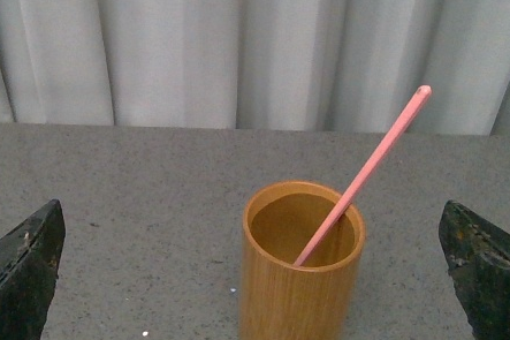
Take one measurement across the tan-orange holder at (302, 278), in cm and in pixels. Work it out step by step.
Physical size ≈ 7.4 cm
Edges: (242, 278), (353, 282)
Size in pixels = sqrt((353 - 242)^2 + (282 - 278)^2) = 111 px
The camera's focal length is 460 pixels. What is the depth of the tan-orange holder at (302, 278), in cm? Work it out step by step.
Depth = focal length * physical size / size in pixels = 460 * 7.4 / 111 = 30.7 cm
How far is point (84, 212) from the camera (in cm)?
49.8
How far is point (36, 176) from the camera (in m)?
0.549
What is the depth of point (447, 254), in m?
0.097
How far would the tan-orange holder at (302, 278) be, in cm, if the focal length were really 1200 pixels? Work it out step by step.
Depth = focal length * physical size / size in pixels = 1200 * 7.4 / 111 = 80.0 cm
